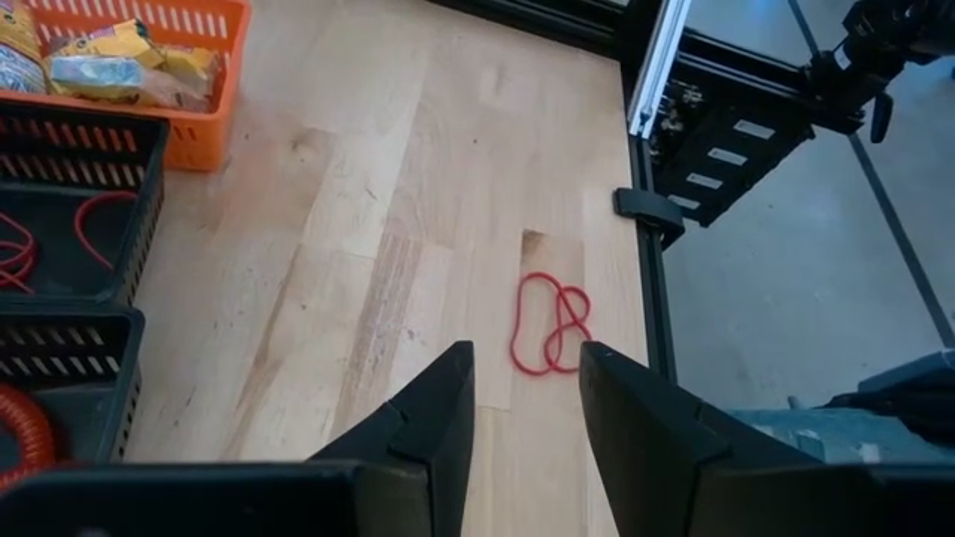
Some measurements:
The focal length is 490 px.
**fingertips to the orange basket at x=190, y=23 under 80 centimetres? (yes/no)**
Yes

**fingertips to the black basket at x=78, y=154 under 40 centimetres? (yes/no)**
Yes

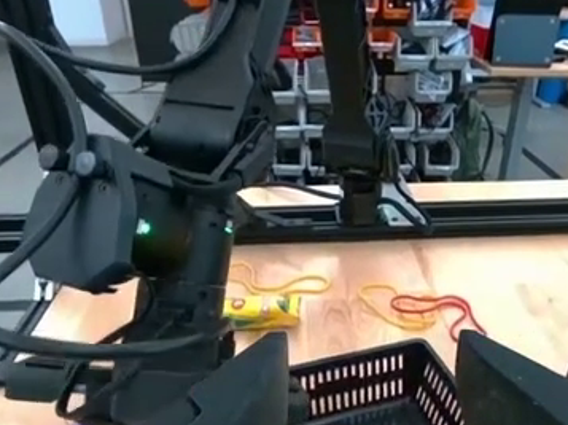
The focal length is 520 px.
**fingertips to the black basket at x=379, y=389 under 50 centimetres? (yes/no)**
Yes

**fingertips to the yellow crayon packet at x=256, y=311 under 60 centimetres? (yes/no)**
Yes

